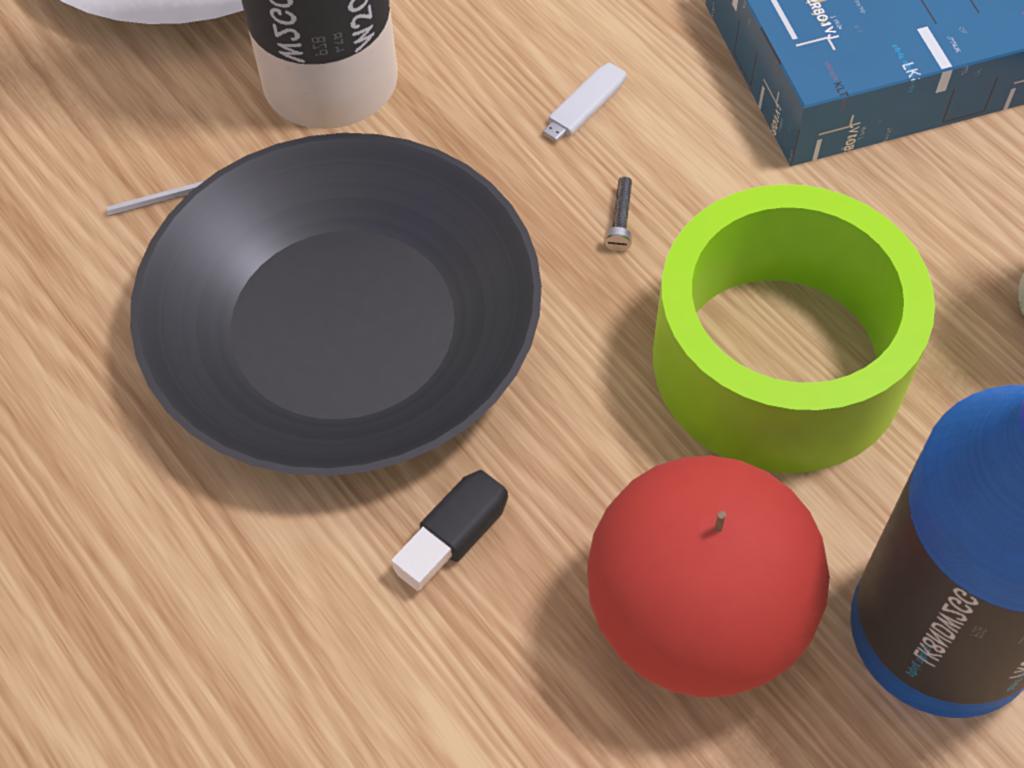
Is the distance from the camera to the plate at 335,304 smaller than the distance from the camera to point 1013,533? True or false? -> false
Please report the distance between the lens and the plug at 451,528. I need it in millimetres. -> 521mm from the camera.
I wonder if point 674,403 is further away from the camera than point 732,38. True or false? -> false
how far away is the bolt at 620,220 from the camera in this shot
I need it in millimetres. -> 595mm or so.
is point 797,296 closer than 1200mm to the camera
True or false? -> true
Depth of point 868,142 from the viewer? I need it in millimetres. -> The camera is 620mm from point 868,142.
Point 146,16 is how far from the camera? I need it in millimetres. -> Estimated at 645mm.
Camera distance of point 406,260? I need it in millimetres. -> That's 592mm.
